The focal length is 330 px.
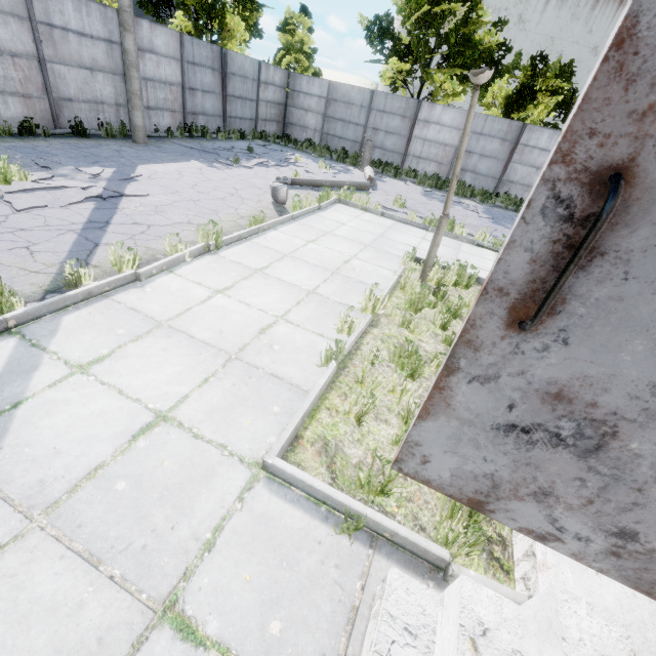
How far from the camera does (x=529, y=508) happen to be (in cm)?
129

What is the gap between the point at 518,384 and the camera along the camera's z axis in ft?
3.53

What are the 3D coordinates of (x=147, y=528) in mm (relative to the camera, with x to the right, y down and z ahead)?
(-1190, 1319, 2158)

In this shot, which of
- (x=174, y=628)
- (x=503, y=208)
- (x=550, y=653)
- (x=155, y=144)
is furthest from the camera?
(x=503, y=208)

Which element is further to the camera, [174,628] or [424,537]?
[424,537]

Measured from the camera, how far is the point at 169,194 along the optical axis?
791cm

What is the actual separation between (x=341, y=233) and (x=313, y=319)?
411 cm

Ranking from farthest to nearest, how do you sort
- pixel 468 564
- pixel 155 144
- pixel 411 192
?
pixel 411 192 → pixel 155 144 → pixel 468 564

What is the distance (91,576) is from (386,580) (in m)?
1.73

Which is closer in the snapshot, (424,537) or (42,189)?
(424,537)

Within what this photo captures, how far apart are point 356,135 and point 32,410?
75.0 ft

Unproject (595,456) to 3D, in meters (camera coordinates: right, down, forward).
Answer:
(0.88, 0.43, 1.08)

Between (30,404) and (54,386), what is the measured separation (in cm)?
22

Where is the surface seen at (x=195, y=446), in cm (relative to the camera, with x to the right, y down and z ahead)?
(-109, 97, 270)

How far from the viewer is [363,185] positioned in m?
12.8

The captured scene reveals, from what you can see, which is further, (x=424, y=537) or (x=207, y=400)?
(x=207, y=400)

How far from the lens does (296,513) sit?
2.42 m

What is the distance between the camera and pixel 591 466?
3.62 ft

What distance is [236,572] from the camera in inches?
81.0

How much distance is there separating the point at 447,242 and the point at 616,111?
30.0 ft

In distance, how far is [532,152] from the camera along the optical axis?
58.5 feet

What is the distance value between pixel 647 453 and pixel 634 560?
0.52 meters

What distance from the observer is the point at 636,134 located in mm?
713
